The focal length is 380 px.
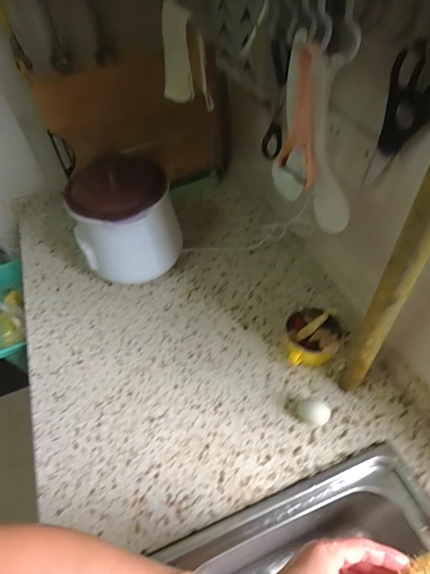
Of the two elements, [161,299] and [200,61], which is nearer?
[200,61]

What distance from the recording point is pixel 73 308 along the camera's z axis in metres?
0.789

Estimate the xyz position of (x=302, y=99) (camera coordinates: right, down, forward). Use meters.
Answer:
(0.093, -0.200, 0.401)

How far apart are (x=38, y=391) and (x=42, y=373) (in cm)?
3.5

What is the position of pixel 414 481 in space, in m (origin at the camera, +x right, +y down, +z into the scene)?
(0.277, 0.271, 0.526)

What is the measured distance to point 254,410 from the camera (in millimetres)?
616

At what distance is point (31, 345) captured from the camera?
74.2cm

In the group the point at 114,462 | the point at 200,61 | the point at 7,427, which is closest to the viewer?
the point at 114,462

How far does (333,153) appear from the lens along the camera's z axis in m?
0.584

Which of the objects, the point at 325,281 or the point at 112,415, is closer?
the point at 112,415

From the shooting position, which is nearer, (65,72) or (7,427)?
(65,72)

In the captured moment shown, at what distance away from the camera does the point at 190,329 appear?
0.731m

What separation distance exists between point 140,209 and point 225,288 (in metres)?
0.242

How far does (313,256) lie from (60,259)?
585 mm

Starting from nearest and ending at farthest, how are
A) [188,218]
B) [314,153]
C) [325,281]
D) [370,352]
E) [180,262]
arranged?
[314,153], [370,352], [325,281], [180,262], [188,218]

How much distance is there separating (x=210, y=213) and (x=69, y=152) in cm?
35.1

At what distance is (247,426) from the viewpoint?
599 mm

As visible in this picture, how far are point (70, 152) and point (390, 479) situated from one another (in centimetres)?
84.4

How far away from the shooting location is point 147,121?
867 mm

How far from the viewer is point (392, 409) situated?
1.958ft

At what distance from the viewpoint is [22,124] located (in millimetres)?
854

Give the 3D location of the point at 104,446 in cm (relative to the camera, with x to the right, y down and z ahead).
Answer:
(-17.4, 25.1, 59.5)

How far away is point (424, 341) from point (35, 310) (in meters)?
0.730
